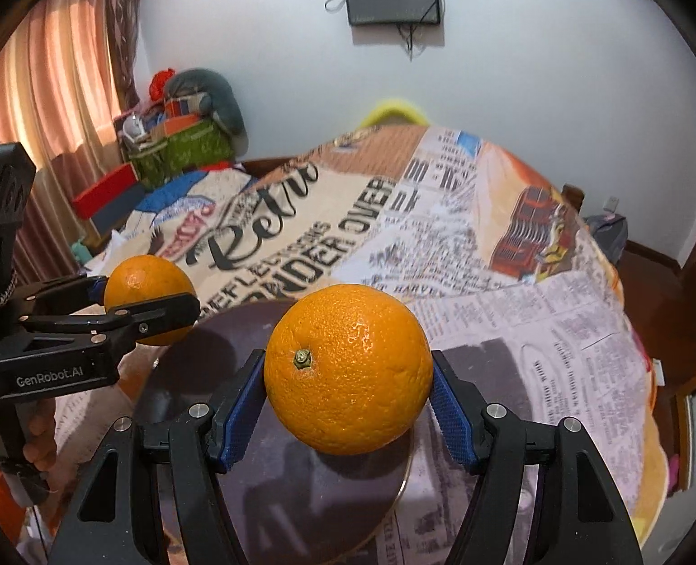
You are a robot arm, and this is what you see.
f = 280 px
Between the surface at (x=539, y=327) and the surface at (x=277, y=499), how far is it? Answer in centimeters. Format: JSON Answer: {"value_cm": 23.0}
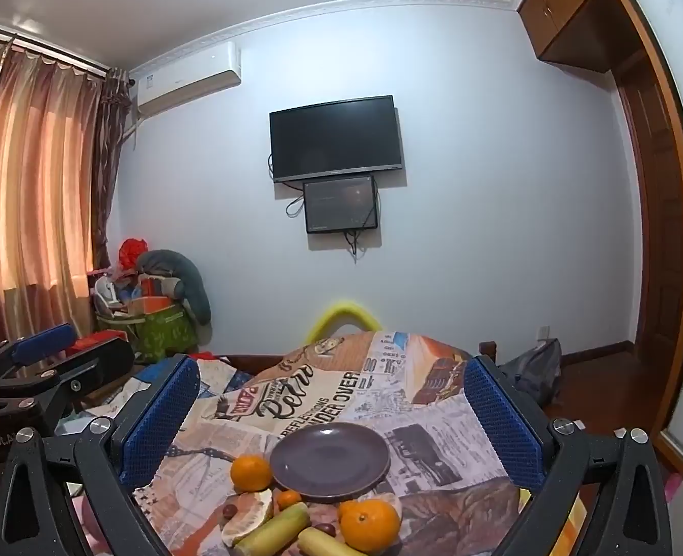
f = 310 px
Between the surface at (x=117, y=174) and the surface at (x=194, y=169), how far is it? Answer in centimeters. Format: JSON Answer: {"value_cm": 79.6}
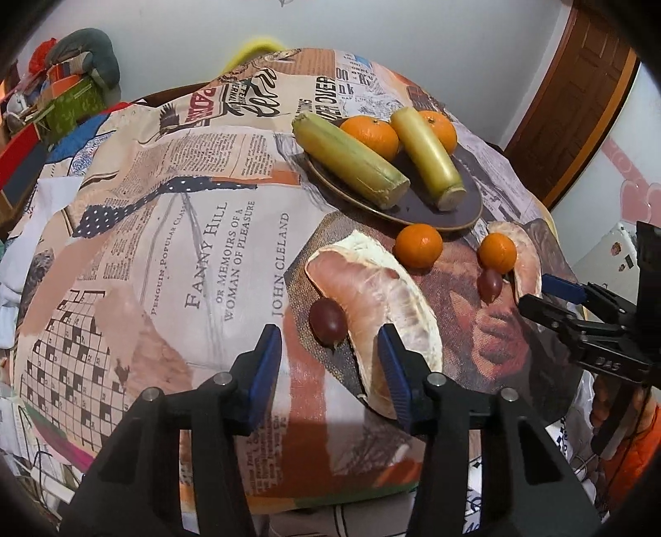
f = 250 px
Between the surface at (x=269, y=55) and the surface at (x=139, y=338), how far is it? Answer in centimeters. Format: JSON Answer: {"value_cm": 69.8}
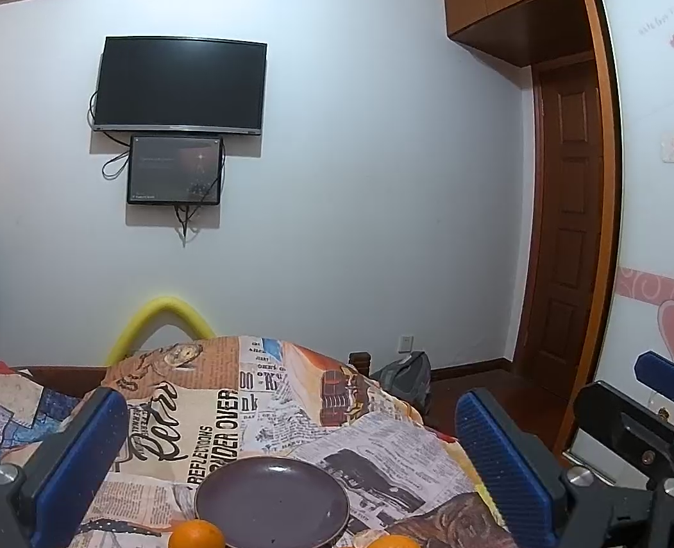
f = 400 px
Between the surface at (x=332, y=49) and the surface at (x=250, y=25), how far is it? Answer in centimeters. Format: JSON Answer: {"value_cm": 42.1}
